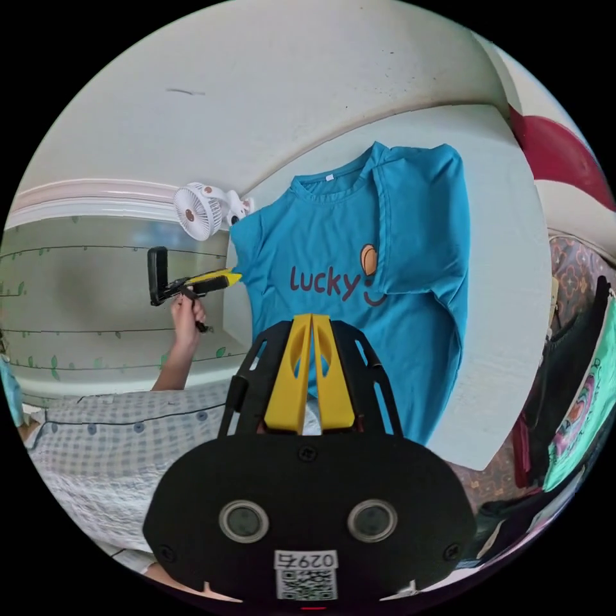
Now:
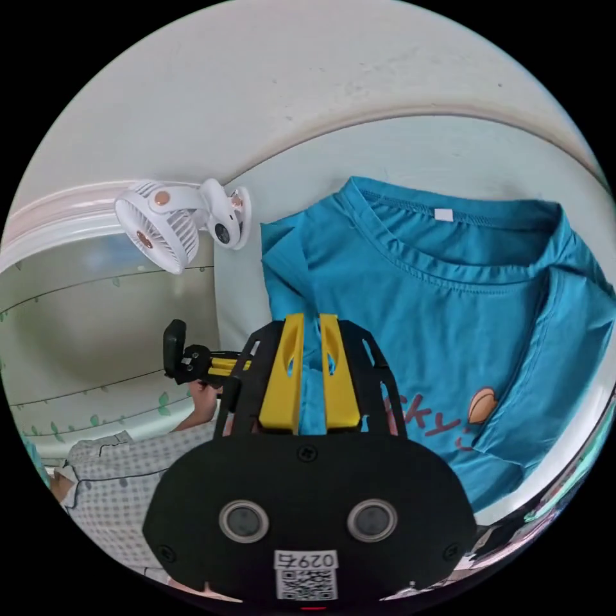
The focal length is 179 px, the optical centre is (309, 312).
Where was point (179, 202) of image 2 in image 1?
[216, 194]
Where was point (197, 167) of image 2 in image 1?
[224, 182]
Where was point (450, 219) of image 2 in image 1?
[332, 178]
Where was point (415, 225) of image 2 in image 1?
[320, 186]
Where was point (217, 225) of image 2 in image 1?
[233, 217]
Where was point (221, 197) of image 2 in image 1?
[236, 201]
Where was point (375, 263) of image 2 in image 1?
[304, 208]
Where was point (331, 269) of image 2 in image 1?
[288, 219]
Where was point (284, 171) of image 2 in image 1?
[274, 183]
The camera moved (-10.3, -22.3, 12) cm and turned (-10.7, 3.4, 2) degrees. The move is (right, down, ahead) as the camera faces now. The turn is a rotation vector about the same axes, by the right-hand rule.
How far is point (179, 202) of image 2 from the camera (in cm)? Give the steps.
Same point in image 1: (216, 194)
Lens distortion: too large to triangulate
Estimated depth ≈ 18.9 cm
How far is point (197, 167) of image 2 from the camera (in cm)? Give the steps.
Same point in image 1: (224, 182)
Lens distortion: too large to triangulate
Estimated depth ≈ 27.0 cm
